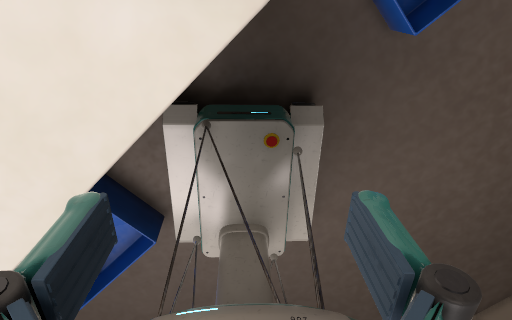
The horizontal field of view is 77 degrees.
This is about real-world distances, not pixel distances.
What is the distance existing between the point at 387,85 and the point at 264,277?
2.494 feet

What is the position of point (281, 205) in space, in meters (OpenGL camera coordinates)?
(0.084, -0.150, -1.064)

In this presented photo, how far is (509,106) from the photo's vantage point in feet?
3.851

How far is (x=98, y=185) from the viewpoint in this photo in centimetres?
115.5

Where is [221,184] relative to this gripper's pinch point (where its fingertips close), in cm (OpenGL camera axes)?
(-9.9, -5.4, -88.3)

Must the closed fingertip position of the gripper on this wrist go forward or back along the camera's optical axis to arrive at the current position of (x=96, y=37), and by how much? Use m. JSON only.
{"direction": "forward", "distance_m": 0.182}

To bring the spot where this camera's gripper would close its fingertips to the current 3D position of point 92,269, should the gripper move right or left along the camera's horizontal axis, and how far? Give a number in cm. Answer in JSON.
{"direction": "left", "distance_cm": 4.8}

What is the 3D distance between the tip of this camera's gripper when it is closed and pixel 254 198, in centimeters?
91.8

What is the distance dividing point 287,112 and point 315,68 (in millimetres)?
182

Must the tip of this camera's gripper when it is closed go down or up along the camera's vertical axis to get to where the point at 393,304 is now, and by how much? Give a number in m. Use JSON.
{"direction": "down", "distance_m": 0.021}

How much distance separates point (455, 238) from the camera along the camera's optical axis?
57.25 inches

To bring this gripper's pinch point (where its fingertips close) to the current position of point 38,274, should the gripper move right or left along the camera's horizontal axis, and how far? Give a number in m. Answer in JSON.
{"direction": "left", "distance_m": 0.050}

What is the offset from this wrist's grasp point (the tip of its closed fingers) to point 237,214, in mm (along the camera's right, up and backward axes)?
(-52, -158, -939)

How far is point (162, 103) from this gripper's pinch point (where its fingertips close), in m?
0.248

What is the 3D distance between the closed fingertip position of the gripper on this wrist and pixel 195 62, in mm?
237

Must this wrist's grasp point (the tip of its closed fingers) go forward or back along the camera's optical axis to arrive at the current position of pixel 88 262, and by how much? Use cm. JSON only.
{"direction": "back", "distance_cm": 2.4}

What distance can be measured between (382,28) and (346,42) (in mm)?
119

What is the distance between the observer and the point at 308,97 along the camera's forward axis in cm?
112.6

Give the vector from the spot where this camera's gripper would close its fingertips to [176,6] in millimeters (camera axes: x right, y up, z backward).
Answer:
(-66, 169, -172)

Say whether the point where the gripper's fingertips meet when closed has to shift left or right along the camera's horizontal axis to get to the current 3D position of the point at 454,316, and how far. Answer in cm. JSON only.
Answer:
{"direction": "right", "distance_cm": 6.2}
